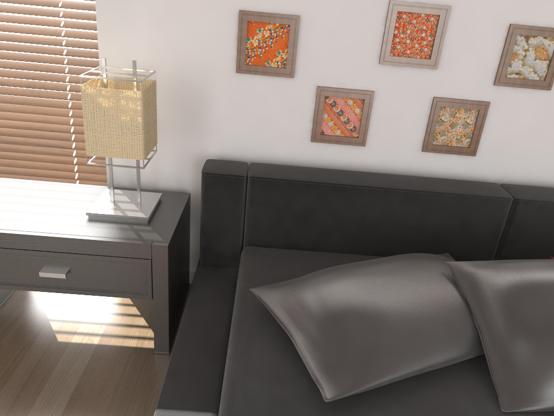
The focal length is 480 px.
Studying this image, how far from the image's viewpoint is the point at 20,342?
5.27 ft

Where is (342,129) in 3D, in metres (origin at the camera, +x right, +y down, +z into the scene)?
(0.24, -0.28, 1.73)

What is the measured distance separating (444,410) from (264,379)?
418 millimetres

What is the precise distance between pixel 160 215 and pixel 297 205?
1.52ft

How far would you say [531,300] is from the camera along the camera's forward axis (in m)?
1.21

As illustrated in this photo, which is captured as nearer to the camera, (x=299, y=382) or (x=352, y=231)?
(x=299, y=382)

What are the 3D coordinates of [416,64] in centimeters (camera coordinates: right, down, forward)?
(48, -49, 163)

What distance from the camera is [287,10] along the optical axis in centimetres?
157

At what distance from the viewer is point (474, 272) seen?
133cm

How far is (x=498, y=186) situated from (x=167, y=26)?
4.20 feet

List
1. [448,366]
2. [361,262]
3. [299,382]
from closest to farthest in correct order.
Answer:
[299,382] → [448,366] → [361,262]

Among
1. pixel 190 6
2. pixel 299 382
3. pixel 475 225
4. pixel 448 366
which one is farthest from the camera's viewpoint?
pixel 475 225

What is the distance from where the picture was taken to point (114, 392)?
145 centimetres

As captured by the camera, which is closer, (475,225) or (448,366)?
(448,366)

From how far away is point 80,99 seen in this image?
6.44ft

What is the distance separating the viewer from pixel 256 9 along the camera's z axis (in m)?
1.57

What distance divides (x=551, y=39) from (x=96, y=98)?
4.84 feet

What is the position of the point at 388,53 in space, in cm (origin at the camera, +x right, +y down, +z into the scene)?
(38, -52, 161)

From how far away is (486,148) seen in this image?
176cm

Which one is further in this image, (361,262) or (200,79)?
(200,79)

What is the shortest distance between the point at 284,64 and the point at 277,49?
0.17 feet

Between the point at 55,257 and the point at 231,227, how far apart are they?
0.57 m

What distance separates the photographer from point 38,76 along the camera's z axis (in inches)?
76.2
